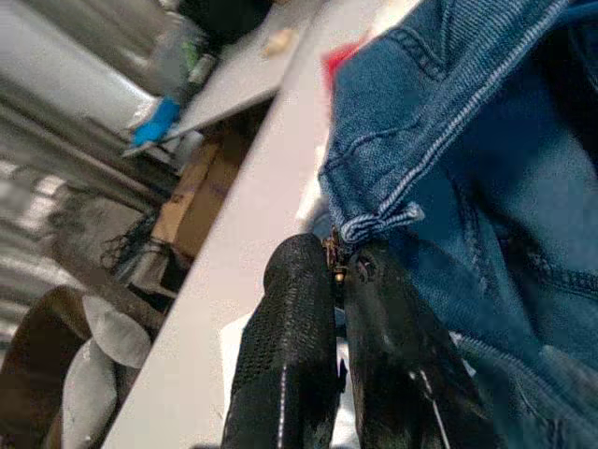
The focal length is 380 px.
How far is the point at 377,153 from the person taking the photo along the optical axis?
0.334 feet

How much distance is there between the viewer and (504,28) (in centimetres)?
9.4

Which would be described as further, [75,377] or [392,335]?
[75,377]

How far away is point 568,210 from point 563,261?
0.020 m

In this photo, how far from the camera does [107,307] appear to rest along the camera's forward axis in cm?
112.1

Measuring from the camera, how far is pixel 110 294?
3.648ft

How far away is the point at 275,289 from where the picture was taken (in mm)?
75

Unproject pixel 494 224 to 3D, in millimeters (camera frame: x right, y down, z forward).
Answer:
(79, -1, 153)

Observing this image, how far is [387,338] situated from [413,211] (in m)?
0.039

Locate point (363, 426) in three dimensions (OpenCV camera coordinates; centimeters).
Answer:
(1.1, 3.6, 6.8)

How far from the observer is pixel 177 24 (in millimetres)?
1155

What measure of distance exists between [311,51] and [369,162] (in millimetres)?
665

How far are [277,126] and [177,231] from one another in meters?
0.666

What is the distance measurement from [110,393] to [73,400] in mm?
112

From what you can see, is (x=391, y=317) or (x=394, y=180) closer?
(x=391, y=317)

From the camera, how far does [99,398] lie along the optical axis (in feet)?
3.509

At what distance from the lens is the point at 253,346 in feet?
0.211

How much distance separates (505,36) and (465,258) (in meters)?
0.068

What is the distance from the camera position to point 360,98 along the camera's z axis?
12.0cm

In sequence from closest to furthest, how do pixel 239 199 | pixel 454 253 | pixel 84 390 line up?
pixel 454 253 → pixel 239 199 → pixel 84 390

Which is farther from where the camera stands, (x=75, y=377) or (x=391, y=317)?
(x=75, y=377)

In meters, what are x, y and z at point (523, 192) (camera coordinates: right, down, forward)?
(0.091, -0.015, 0.153)

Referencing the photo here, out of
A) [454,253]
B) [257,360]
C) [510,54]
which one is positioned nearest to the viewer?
[257,360]
